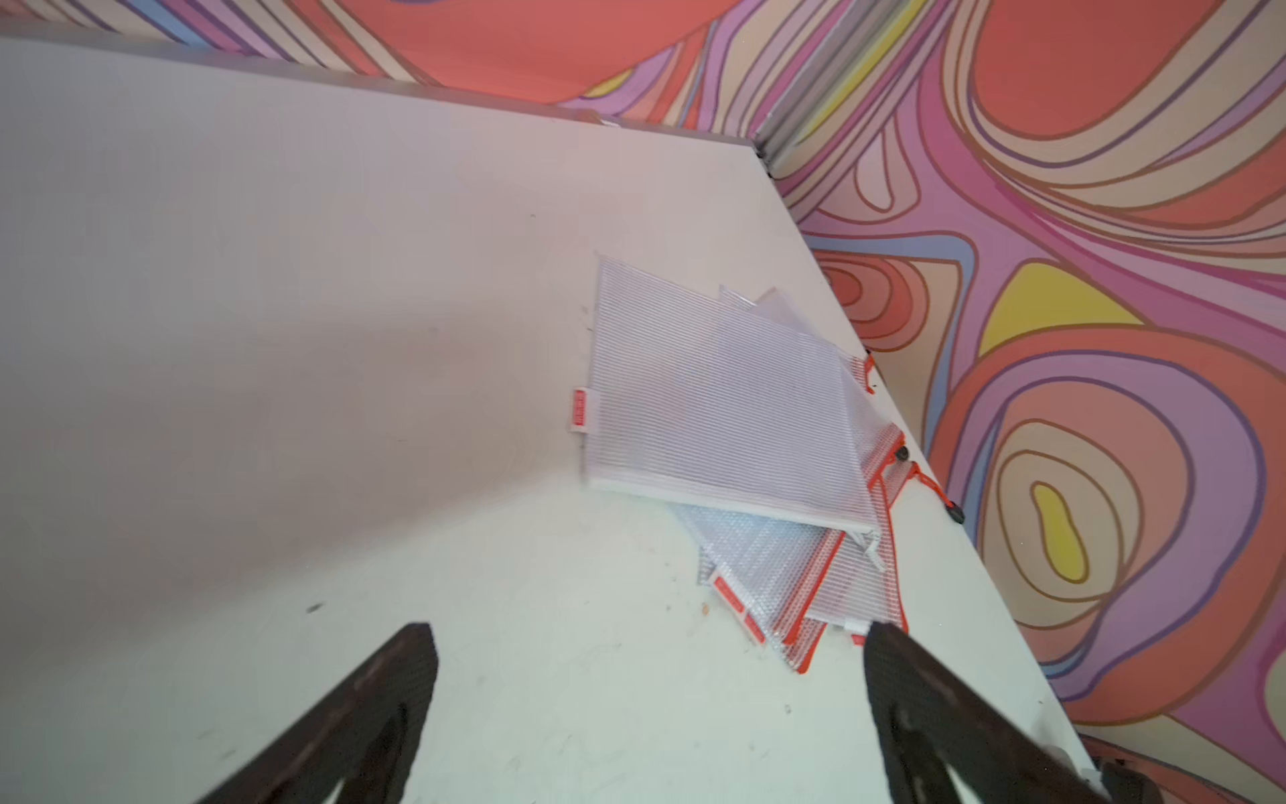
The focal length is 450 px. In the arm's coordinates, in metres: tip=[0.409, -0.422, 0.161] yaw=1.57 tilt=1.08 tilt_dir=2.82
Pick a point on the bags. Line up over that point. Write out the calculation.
Bags: pixel (723, 403)
Going straight down, the gripper lands at: (474, 663)
Error right in the image ≈ 0.154 m
Error up in the image ≈ 0.166 m
Image right, in the arm's axes = (cos(yaw), sin(yaw)) = (cos(1.57), sin(1.57)) = (0.001, 1.000)
Image up, in the arm's axes = (-sin(yaw), cos(yaw)) = (-1.000, 0.001)
Move = error right × image right + error up × image up = 0.154 × (0.001, 1.000) + 0.166 × (-1.000, 0.001) = (-0.166, 0.154) m
Target = tip + move = (0.409, -0.422) + (-0.166, 0.154) = (0.243, -0.268) m
Length of the move = √((-0.166)² + 0.154²) = 0.226 m
Lined up already (within 0.02 m)? 0.226 ≥ 0.02, so no
